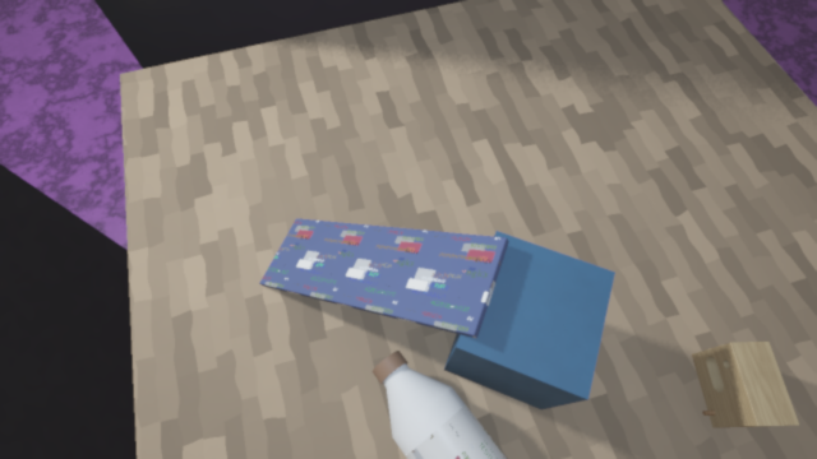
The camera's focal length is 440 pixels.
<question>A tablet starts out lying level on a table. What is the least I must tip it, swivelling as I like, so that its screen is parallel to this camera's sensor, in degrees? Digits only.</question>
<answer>25</answer>
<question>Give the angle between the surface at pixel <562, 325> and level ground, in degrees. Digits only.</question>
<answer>0</answer>
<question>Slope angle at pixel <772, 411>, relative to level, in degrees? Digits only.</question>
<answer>0</answer>
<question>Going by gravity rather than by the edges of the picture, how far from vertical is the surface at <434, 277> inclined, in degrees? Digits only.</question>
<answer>60</answer>
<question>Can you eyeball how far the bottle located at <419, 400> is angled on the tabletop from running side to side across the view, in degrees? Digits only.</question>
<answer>52</answer>
